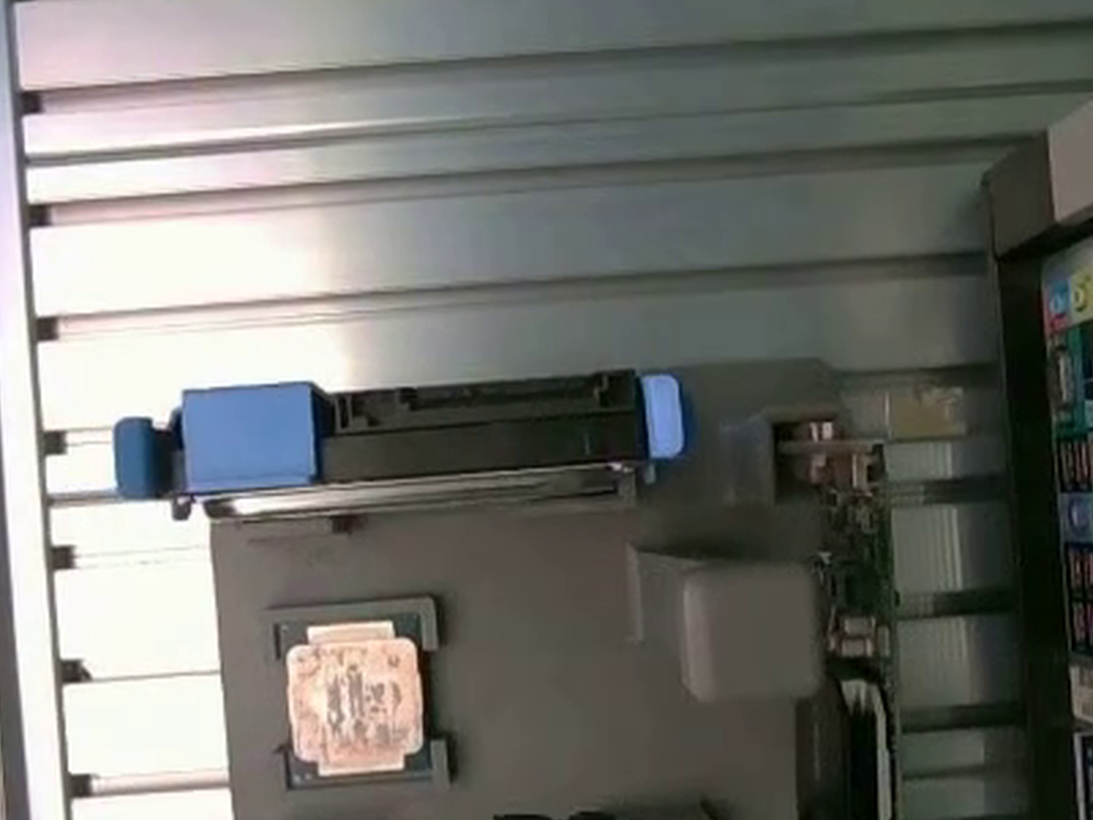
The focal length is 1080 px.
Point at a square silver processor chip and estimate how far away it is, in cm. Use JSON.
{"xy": [355, 698], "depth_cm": 35.0}
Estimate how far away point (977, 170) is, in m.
0.375
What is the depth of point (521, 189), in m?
0.376
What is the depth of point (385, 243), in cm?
37.4
